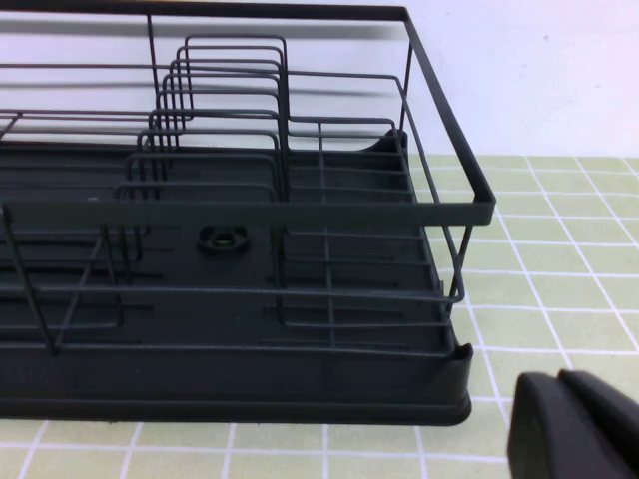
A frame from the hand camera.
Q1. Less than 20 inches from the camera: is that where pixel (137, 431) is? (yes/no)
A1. yes

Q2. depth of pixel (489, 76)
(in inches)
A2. 21.6 inches

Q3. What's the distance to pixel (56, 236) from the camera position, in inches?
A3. 17.4 inches

